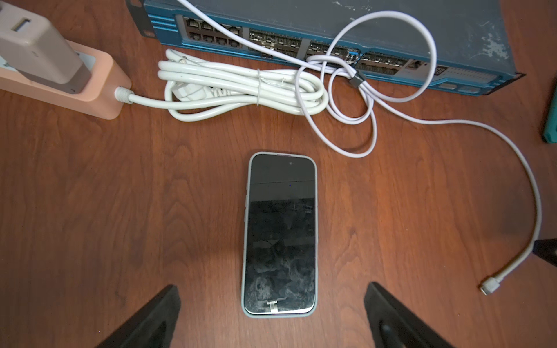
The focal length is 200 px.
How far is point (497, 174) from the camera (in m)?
0.271
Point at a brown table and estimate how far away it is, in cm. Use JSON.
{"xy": [90, 211], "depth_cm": 18.1}
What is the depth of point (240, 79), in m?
0.192
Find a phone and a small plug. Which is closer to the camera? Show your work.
Phone: at (280, 234), depth ≈ 19.5 cm
Small plug: at (489, 285), depth ≈ 23.1 cm
Comparison: 19.5 < 23.1
Closer: phone
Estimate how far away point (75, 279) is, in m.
0.169
